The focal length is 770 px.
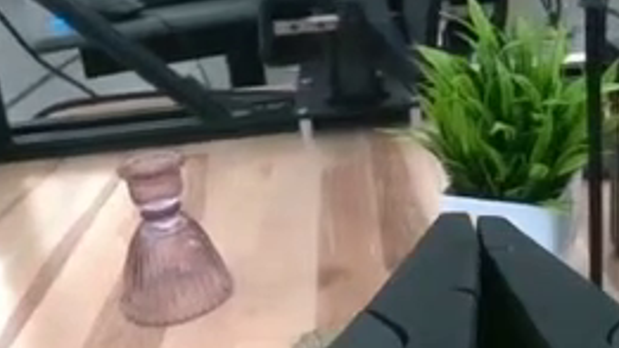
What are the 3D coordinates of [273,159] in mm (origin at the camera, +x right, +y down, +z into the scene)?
(-28, -13, 671)

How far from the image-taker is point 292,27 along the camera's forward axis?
57.1cm

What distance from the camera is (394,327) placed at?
0.233ft

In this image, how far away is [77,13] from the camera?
2.306 ft

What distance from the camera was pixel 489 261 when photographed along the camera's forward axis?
0.09 m

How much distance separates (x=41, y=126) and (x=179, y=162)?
37.6cm

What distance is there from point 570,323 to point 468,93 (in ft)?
1.08

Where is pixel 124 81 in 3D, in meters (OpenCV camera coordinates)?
(-0.197, -0.102, 0.860)

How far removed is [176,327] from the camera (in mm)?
453

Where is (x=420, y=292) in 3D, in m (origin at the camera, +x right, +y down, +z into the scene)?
(0.012, 0.012, 0.078)

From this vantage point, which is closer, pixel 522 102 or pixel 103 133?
pixel 522 102

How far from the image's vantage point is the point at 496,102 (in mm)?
384

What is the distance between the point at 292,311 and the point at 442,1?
273 mm

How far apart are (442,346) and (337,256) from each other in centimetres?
43.6

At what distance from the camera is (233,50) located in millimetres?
1024

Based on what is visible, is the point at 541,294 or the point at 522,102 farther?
the point at 522,102

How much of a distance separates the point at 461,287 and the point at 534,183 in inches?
12.50

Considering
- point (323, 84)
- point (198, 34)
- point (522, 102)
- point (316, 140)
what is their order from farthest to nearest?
point (198, 34) > point (323, 84) > point (316, 140) > point (522, 102)

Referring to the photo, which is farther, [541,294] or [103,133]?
[103,133]

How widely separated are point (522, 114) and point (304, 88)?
39.6 cm

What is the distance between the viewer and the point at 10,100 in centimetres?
75.5

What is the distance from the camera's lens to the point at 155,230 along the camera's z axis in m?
0.46

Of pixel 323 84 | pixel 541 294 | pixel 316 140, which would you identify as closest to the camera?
pixel 541 294
